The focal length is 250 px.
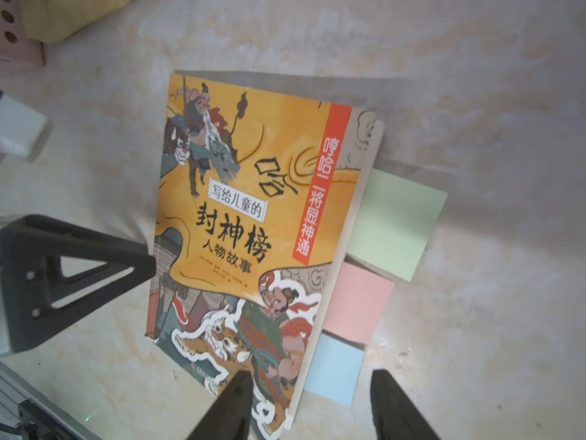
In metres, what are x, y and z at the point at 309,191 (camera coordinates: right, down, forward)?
(0.012, -0.017, 0.164)

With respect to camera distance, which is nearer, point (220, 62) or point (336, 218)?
point (336, 218)

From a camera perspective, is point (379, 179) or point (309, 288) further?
point (309, 288)

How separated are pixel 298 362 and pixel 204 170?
0.157 metres

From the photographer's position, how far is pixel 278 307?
0.613 ft

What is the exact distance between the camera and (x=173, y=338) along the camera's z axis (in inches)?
9.67

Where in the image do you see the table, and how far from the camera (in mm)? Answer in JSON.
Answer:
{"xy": [533, 266], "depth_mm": 125}

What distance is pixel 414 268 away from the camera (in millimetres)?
151

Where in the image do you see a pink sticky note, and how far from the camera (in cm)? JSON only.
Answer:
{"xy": [358, 304], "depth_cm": 16.9}

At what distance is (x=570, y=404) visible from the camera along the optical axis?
125 millimetres

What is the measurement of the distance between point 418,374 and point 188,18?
0.288 m

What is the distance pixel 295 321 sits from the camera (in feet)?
0.598

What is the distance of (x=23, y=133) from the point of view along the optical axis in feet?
0.547

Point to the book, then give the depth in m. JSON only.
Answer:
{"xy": [236, 237], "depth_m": 0.194}

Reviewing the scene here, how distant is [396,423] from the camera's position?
0.065 meters

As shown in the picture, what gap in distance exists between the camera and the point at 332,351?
0.181 m

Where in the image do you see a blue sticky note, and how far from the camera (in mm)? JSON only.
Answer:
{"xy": [334, 370], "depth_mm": 183}

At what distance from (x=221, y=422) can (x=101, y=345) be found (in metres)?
0.333

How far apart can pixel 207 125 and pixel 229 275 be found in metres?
0.109

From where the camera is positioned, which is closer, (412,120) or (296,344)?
(412,120)

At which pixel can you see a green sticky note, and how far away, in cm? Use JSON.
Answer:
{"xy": [396, 224], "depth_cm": 15.1}

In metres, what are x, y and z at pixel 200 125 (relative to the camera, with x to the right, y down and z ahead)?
(-0.069, -0.067, 0.196)
